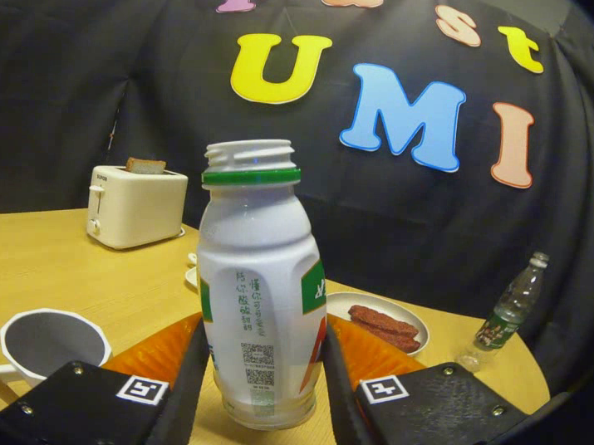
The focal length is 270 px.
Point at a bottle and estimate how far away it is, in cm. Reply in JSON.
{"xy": [262, 289], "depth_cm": 8.6}
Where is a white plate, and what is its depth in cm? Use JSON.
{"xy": [340, 300], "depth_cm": 43.4}
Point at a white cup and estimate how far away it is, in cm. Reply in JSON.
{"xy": [56, 330], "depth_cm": 13.6}
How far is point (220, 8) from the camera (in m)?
0.78
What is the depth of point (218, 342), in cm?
9.6
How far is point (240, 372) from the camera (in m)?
0.10
